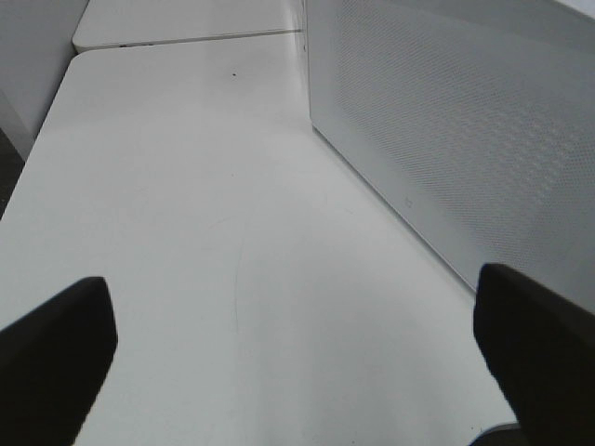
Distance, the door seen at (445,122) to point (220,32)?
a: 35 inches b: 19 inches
b
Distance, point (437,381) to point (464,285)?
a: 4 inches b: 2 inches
a
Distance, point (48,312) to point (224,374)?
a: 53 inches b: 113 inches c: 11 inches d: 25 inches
c
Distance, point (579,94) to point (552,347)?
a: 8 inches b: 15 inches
a
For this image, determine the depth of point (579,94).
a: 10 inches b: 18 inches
a
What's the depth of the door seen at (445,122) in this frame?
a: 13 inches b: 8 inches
a
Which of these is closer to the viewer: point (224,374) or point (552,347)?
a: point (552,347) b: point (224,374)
a
